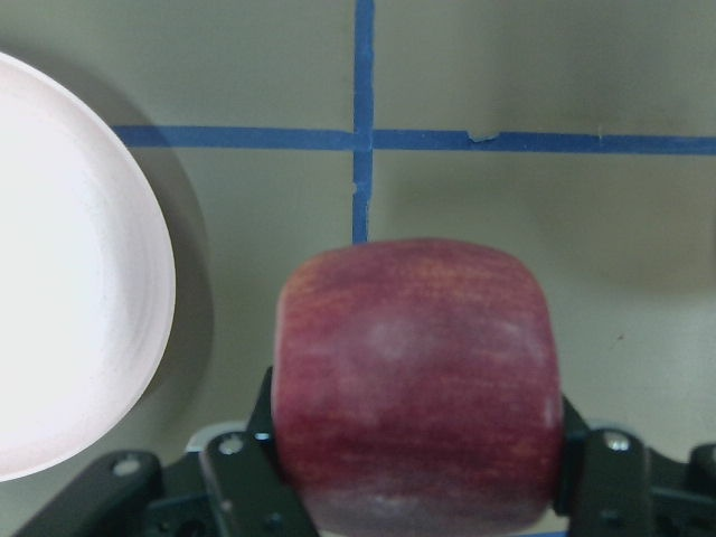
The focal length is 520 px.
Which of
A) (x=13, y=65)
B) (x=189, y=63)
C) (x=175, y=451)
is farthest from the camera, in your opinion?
(x=175, y=451)

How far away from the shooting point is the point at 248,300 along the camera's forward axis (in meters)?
0.267

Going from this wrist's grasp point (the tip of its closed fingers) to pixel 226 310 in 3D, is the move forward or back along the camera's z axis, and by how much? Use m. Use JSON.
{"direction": "forward", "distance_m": 0.108}

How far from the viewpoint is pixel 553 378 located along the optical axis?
0.126 meters

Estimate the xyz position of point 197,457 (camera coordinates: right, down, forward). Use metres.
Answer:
(-0.034, 0.038, 0.105)

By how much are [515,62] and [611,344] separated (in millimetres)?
165

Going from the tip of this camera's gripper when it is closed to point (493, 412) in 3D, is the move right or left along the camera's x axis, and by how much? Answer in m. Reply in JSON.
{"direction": "right", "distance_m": 0.018}

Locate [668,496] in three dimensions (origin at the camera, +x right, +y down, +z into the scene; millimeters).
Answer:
(57, 43, 98)

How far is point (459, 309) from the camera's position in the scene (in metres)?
0.128

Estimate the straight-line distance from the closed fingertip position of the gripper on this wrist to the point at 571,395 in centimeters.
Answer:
18.2

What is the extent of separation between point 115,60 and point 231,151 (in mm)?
64

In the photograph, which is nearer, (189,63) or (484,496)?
(484,496)

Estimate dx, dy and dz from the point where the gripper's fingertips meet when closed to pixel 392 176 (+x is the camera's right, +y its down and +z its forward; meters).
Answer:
(0.001, -0.084, 0.104)

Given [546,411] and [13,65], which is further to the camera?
[13,65]

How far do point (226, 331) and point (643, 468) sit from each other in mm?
211

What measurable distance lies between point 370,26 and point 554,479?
0.211 metres

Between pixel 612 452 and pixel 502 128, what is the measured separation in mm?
195

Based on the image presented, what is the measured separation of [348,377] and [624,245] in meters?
0.222

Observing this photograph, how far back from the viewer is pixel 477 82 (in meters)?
0.259

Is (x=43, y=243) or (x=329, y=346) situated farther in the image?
(x=43, y=243)

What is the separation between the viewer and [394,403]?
121mm

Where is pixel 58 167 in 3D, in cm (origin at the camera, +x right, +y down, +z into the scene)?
(-13.9, -4.5, 23.6)

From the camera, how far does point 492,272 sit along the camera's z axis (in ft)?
0.450

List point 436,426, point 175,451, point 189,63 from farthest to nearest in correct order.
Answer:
1. point 175,451
2. point 189,63
3. point 436,426

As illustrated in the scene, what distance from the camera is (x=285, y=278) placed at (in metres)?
0.267

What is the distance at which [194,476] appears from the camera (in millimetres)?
101

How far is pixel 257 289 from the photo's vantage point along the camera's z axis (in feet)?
0.875
